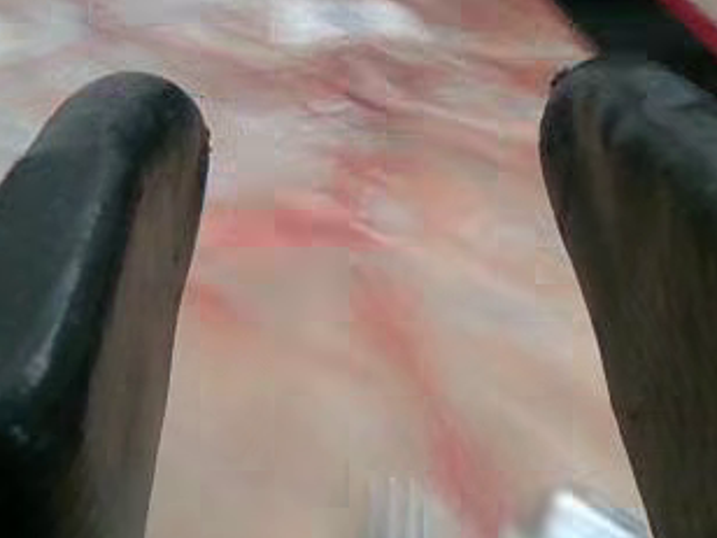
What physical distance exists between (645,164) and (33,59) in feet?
2.010

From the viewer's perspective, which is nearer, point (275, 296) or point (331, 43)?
point (275, 296)

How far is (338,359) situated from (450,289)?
2.43 inches

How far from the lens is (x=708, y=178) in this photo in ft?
0.224

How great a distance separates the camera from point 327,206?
0.437 m

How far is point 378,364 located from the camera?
1.112ft

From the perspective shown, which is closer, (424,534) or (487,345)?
(424,534)

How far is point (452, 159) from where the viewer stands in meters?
0.478

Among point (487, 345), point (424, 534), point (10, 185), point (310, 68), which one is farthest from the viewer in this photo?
point (310, 68)

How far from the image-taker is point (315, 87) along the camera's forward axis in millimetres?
565

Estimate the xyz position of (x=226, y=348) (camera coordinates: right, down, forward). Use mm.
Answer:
(-49, 29, 348)

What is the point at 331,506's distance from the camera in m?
0.282

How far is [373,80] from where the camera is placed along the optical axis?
575 mm

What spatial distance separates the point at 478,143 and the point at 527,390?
20.0cm

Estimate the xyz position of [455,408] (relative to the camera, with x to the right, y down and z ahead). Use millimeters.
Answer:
(32, 46, 318)

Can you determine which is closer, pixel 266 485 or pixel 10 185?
pixel 10 185

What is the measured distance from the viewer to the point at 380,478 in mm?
292

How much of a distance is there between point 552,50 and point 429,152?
0.186 meters

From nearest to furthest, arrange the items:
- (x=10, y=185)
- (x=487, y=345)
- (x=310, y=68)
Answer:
(x=10, y=185), (x=487, y=345), (x=310, y=68)

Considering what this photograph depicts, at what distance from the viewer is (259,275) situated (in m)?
0.388

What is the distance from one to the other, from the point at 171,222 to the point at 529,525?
0.218 metres

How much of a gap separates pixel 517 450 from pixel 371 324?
8.2cm

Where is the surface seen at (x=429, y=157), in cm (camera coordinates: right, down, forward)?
(3.6, -5.8, 48.1)
